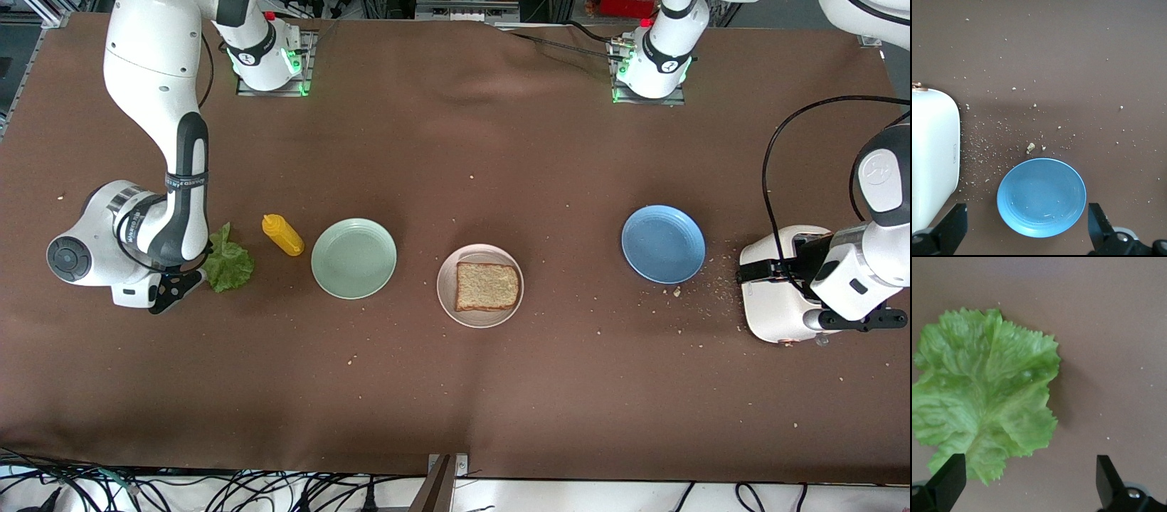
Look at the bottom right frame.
**The gripper tips — how far from the lettuce at [983, 396]?
[1] 6.1 centimeters [2] 12.8 centimeters [3] 2.9 centimeters [4] 27.1 centimeters**
[1] 6.1 centimeters

